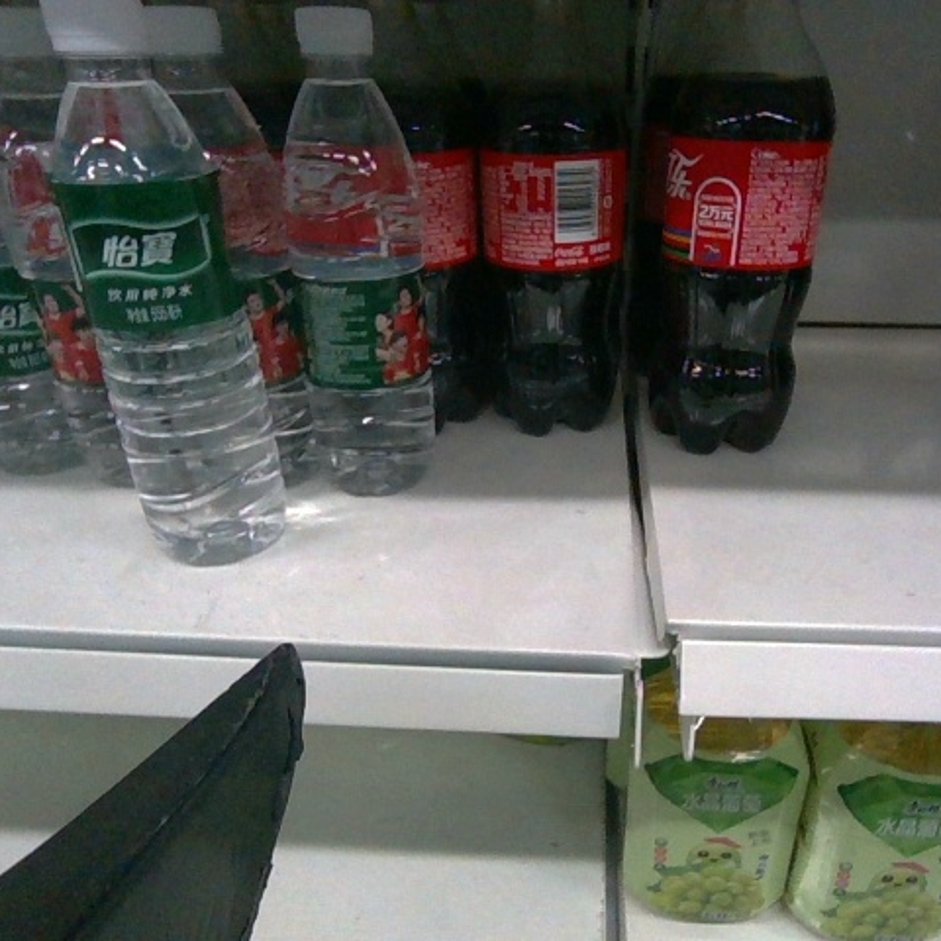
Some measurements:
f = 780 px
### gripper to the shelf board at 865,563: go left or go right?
Right, as far as I can tell.

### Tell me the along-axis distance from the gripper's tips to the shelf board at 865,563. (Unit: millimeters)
Roughly 214 millimeters.

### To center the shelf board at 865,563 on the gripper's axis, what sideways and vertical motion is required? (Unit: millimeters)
You'd move 130 millimeters right and 137 millimeters down.

